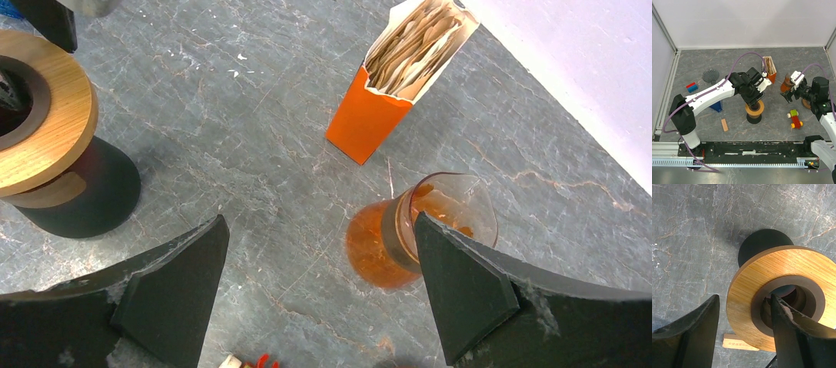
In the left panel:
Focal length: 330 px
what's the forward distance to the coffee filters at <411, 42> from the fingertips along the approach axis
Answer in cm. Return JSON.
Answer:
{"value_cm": 19.7}
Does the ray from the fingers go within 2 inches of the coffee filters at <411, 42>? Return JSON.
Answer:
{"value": false}
